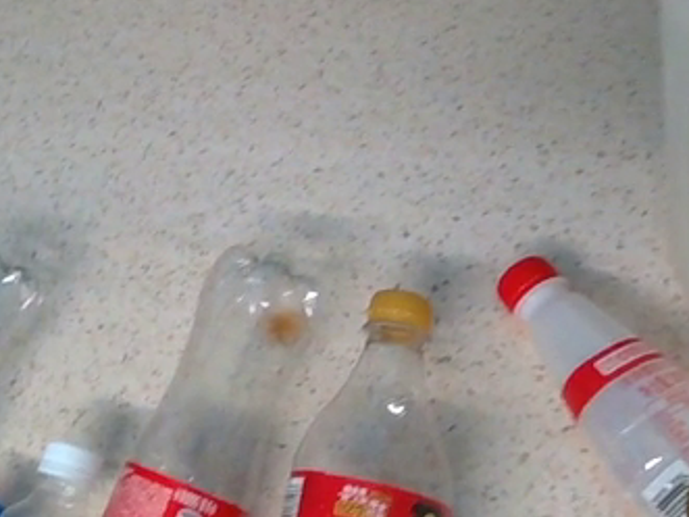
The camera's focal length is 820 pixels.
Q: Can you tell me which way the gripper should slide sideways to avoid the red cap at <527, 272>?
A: left
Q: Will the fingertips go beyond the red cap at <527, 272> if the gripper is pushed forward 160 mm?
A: no
